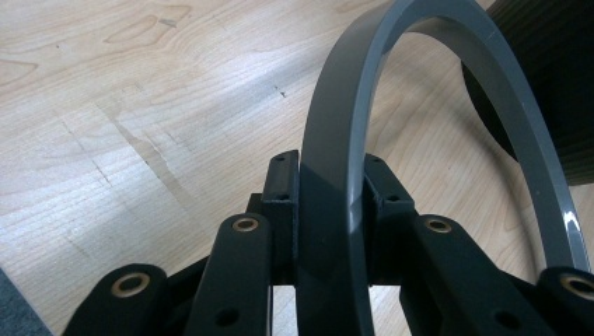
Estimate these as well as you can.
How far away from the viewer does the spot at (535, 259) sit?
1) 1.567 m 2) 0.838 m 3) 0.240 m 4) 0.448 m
3
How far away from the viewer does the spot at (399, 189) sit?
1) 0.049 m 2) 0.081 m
2
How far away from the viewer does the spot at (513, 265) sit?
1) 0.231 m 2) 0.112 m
1
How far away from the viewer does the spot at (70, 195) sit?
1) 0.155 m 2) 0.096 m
1
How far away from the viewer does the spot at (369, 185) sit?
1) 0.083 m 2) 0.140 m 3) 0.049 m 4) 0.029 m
1
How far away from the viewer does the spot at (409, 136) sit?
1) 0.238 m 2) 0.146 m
1
